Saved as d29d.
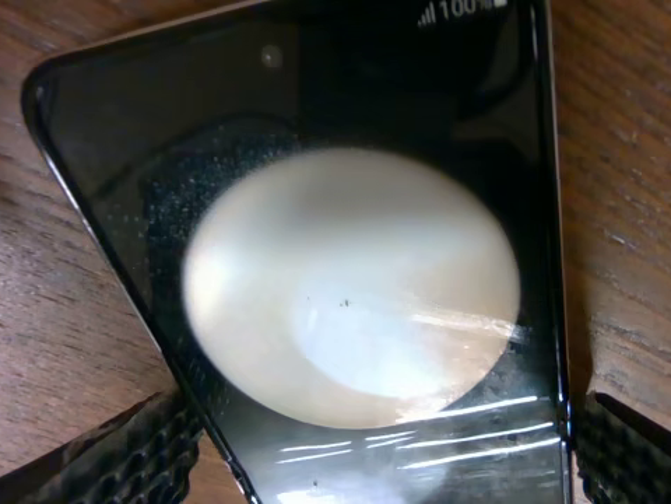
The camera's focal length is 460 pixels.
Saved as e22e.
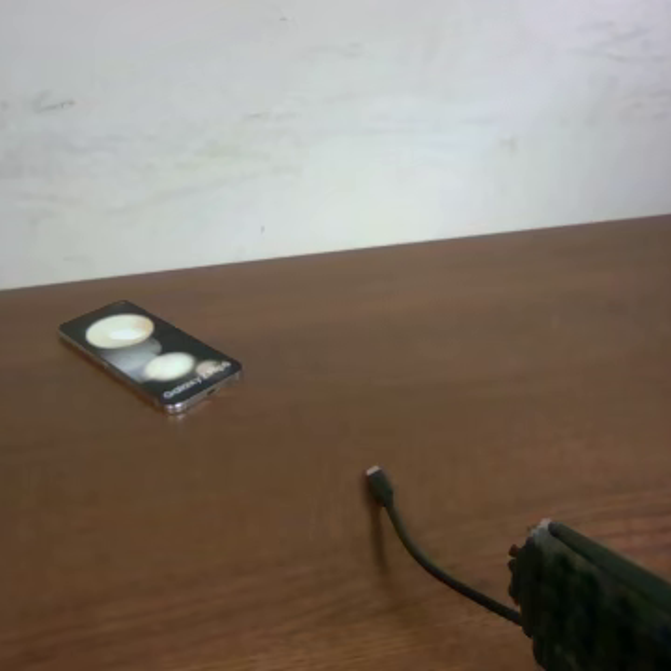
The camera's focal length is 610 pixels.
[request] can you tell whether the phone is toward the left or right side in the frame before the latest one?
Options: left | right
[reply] left
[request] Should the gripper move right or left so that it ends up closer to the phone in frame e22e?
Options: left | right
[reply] left
